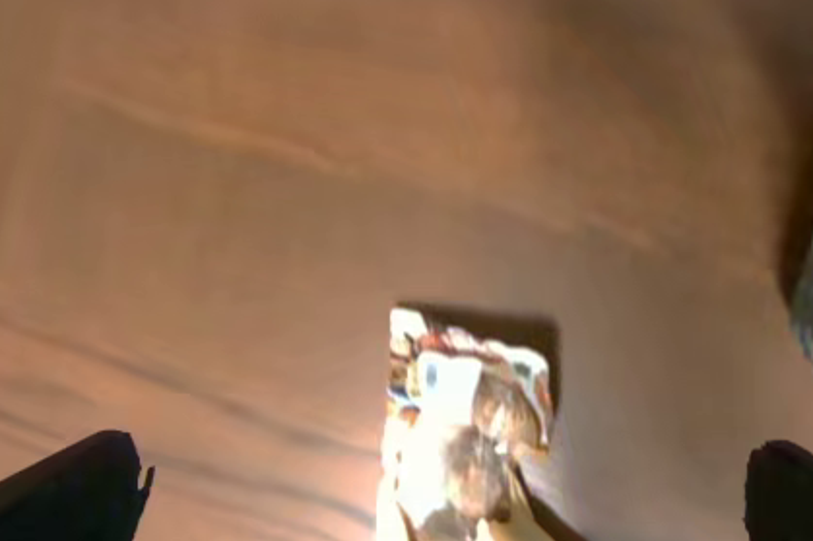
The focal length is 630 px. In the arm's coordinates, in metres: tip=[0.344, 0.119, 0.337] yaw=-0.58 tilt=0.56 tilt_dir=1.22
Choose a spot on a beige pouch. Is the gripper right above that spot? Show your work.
Beige pouch: at (468, 421)
Going straight down, the gripper lands at: (509, 345)
Gap right in the image ≈ -0.025 m
Gap up in the image ≈ -0.049 m
Image right, in the arm's axes = (cos(yaw), sin(yaw)) = (cos(-0.58), sin(-0.58)) = (0.836, -0.548)
Image up, in the arm's axes = (-sin(yaw), cos(yaw)) = (0.548, 0.836)
Move = gap right × image right + gap up × image up = -0.025 × (0.836, -0.548) + (-0.049) × (0.548, 0.836) = (-0.048, -0.027) m
Target = tip + move = (0.344, 0.119) + (-0.048, -0.027) = (0.296, 0.092) m
Length of the move = √((-0.048)² + (-0.027)²) = 0.055 m
Lined up (within 0.02 m)? 0.055 ≥ 0.02, so no
